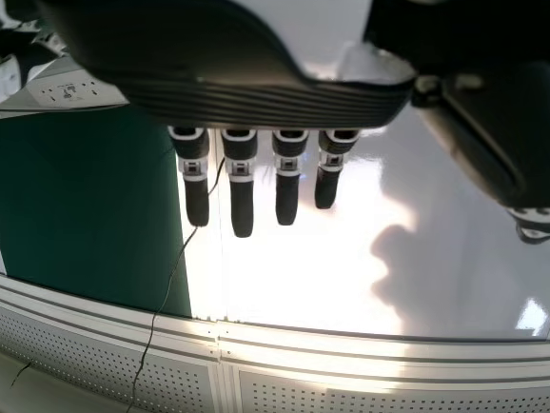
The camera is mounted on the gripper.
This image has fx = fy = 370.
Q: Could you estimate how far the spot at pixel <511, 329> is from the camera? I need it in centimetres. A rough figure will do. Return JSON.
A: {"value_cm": 52}
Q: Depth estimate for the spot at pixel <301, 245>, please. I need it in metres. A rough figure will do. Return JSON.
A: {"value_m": 0.55}
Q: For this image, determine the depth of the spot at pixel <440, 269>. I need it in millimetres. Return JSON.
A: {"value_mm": 516}
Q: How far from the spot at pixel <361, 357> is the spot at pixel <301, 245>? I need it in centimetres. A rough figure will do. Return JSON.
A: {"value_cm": 23}
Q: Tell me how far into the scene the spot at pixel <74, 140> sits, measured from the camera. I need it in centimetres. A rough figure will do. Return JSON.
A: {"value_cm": 60}
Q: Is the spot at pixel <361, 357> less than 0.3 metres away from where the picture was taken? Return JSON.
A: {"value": false}
